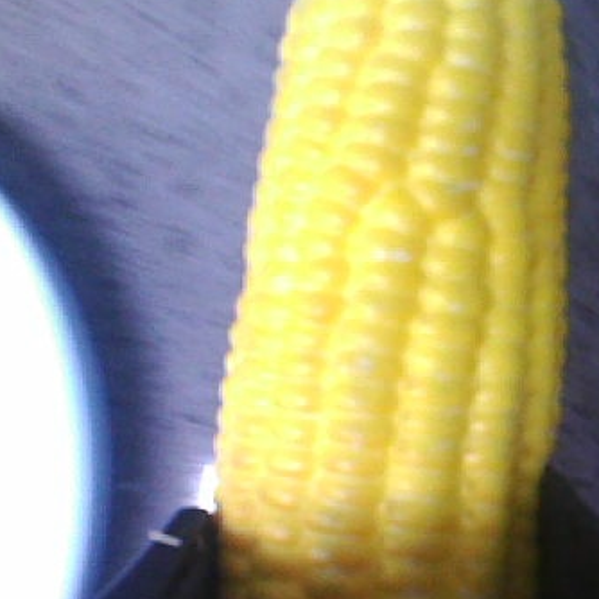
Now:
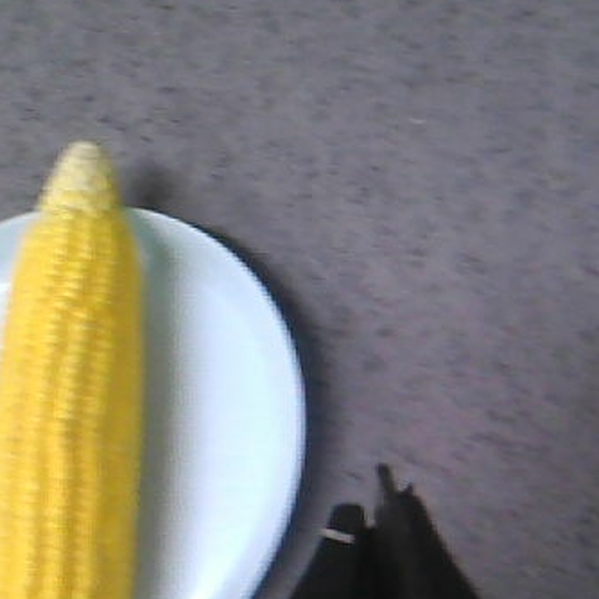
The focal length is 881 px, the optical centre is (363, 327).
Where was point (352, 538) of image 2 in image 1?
on the gripper
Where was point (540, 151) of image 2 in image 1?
out of view
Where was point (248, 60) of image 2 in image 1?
out of view
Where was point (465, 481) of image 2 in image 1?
hidden
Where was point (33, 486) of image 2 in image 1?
out of view
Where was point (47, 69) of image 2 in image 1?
out of view
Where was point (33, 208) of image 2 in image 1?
out of view
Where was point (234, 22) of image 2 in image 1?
out of view
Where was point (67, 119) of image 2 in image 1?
out of view
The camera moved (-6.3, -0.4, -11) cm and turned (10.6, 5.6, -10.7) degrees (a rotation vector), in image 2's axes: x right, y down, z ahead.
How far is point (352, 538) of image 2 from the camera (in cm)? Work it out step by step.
In image 1: it moves with the camera, so can't triangulate
Depth by eye ≈ 10.0 cm
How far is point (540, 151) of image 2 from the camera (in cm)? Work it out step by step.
In image 1: out of view, so can't triangulate
Depth by eye ≈ 32.4 cm
